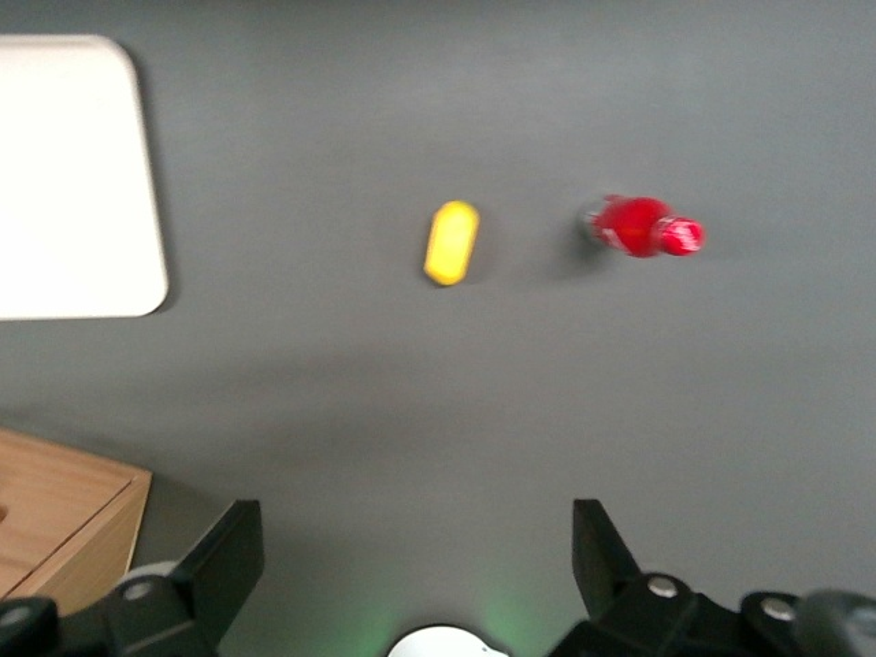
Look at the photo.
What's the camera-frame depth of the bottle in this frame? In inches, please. Estimated at 16.5 inches.
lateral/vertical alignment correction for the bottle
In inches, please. The move is 6.5 inches to the right and 4.0 inches up.
